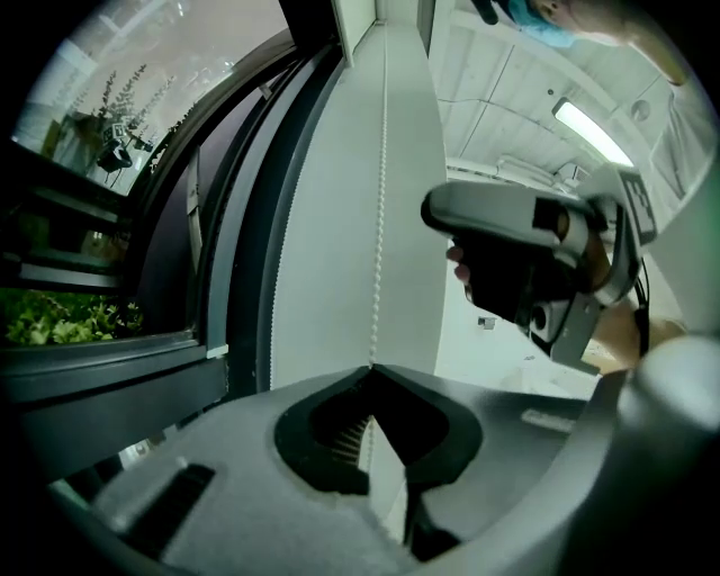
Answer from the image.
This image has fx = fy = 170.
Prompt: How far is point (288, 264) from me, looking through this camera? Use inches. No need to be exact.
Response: It's roughly 9 inches from the lens.

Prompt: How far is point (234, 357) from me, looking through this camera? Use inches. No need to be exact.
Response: It's roughly 7 inches from the lens.

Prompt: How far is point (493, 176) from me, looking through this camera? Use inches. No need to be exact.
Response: It's roughly 47 inches from the lens.

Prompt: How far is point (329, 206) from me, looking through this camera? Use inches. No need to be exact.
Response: It's roughly 9 inches from the lens.

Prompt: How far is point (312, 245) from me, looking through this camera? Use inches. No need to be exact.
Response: It's roughly 9 inches from the lens.

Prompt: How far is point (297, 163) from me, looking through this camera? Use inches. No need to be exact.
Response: It's roughly 8 inches from the lens.

